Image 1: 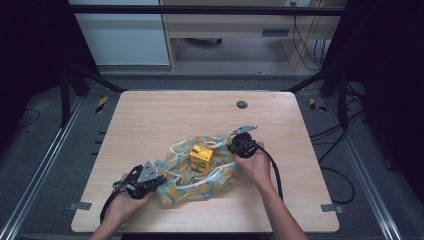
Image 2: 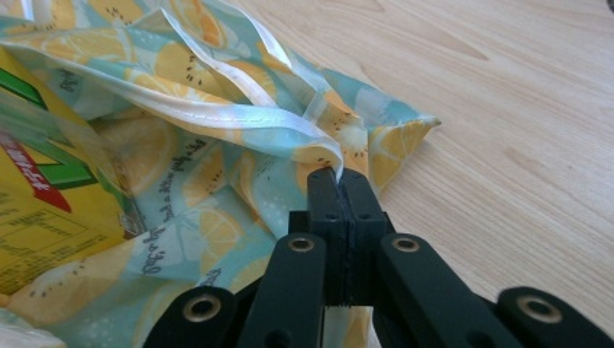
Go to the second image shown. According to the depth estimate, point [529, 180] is 150 millimeters from the camera.
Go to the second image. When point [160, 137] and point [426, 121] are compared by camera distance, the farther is point [160, 137].
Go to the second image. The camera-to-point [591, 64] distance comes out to 180 millimeters.
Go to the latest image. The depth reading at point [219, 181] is 151 millimeters.
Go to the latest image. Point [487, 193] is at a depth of 147 millimeters.
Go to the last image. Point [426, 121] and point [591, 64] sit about 126 millimeters from each other.
